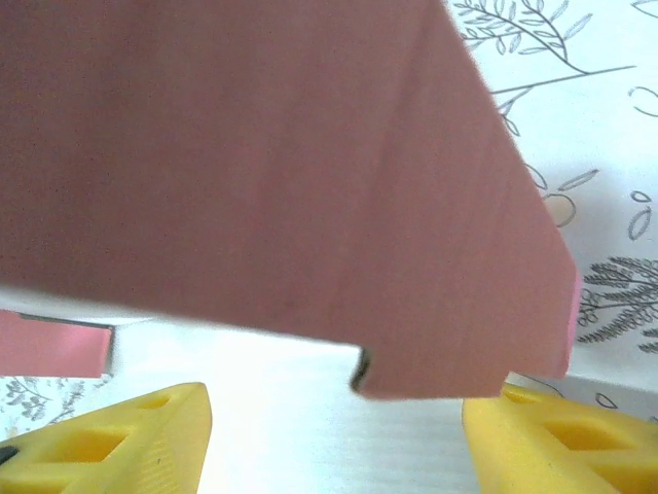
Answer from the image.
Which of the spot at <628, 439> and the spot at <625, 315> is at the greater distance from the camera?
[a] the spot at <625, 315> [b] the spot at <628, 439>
a
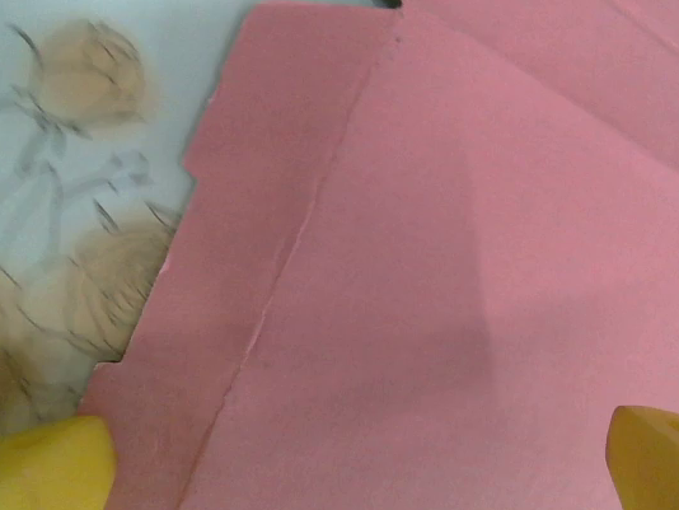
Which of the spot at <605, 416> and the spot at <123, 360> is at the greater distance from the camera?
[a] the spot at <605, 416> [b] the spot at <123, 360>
a
